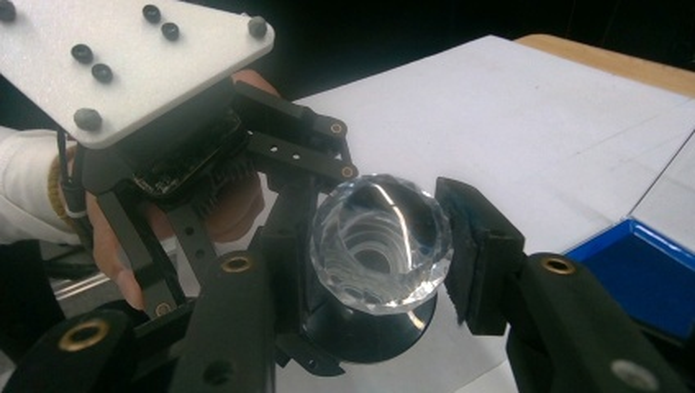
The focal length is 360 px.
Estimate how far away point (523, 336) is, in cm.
6.9
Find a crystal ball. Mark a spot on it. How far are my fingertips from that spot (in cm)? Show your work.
Where the fingertips would meet: at (374, 217), depth ~ 11.2 cm
Crystal ball: at (379, 251), depth ~ 8.6 cm
Forward = object depth - fingertip depth = 8.6 - 11.2 = -2.6 cm
Right of the fingertips ~ -0.1 cm
Down from the fingertips ~ 0.7 cm
Total distance = sqrt(forward**2 + right**2 + down**2) = sqrt((-2.6)**2 + (-0.1)**2 + 0.7**2) = 2.7 cm
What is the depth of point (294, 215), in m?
0.083
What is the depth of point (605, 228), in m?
0.247
